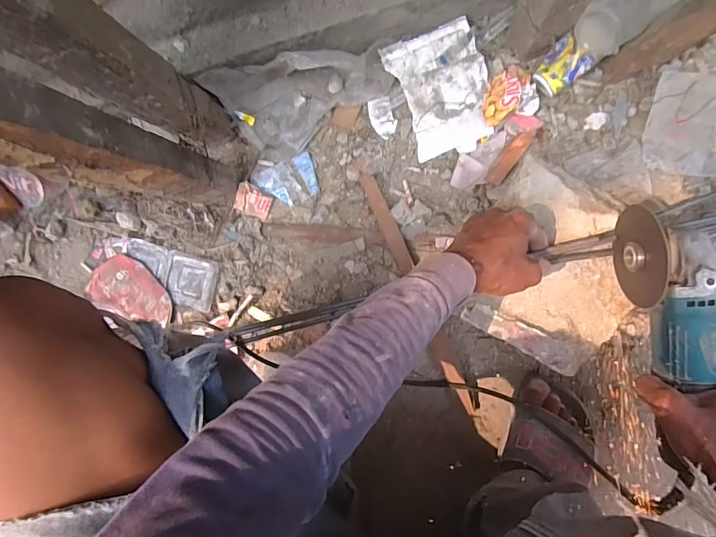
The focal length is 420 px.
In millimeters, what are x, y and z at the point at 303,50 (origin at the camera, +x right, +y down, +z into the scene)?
(-71, -286, 546)

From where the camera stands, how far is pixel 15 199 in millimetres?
650

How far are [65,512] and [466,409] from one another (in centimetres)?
45.7

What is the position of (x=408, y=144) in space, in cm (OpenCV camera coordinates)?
(7.4, -18.2, 61.1)

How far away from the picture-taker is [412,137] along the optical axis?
1.994 ft

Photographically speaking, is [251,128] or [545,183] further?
[251,128]

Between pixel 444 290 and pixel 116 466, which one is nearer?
pixel 116 466

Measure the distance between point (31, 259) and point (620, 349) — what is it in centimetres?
90.0

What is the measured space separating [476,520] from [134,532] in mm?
386

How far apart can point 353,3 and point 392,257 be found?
330mm

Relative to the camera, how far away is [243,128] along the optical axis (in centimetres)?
62.5

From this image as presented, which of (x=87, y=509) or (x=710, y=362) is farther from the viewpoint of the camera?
(x=710, y=362)

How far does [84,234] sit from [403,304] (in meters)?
0.583

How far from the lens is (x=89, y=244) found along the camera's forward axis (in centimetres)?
67.0

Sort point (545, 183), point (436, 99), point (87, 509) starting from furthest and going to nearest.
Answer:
point (436, 99)
point (545, 183)
point (87, 509)

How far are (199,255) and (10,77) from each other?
381 mm

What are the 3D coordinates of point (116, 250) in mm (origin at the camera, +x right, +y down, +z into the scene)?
(-380, -28, 656)

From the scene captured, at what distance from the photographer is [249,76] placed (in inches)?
22.61

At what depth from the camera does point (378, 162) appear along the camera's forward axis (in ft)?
2.013

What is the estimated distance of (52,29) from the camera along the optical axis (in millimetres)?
330

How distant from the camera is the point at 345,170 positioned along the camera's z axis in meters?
0.620

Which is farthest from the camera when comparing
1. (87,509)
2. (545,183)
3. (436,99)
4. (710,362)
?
(436,99)

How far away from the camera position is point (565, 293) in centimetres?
48.6
